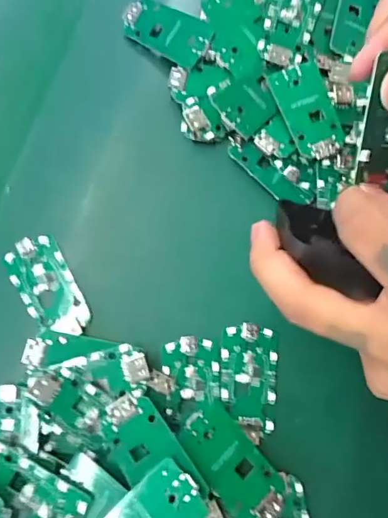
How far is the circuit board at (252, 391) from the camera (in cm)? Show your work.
Endpoints: (254, 323), (254, 442)
Actual size ≈ 6.7 cm
Apparent size = 442 - 323 = 119 px
Focal length ≈ 430 px
Depth = focal length · actual size / apparent size = 430 · 6.7 / 119 = 24.2 cm
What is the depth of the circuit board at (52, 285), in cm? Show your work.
Endpoints: (24, 237), (73, 335)
Actual size ≈ 6.3 cm
Apparent size = √((73 - 24)² + (335 - 237)²) = 110 px
Depth = focal length · actual size / apparent size = 430 · 6.3 / 110 = 24.6 cm
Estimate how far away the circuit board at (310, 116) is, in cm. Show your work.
Endpoints: (288, 66), (327, 157)
Actual size ≈ 6.1 cm
Apparent size = √((327 - 288)² + (157 - 66)²) = 99 px
Depth = focal length · actual size / apparent size = 430 · 6.1 / 99 = 26.5 cm
